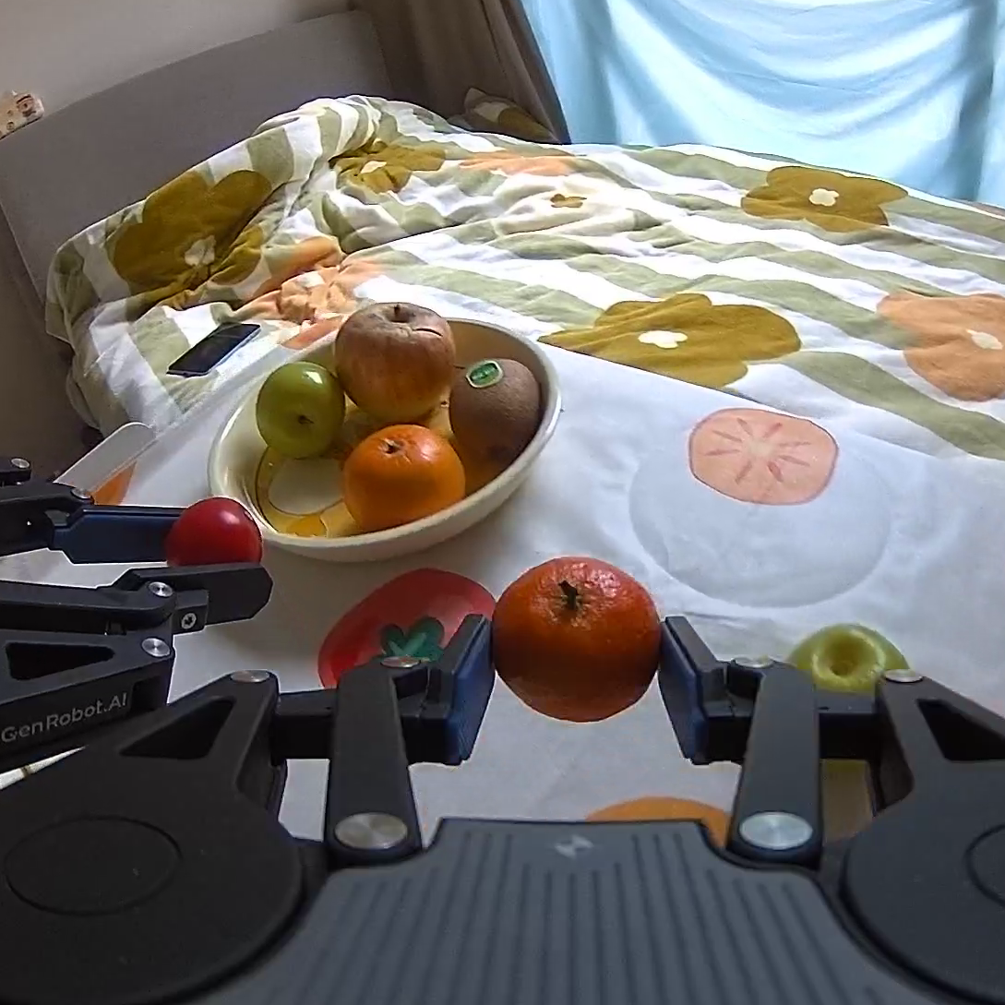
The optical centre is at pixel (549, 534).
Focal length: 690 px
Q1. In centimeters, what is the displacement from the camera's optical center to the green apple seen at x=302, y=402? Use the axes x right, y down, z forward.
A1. (-14.6, -3.6, 35.7)

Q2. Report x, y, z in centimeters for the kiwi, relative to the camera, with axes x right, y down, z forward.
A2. (-3.7, -3.8, 35.2)

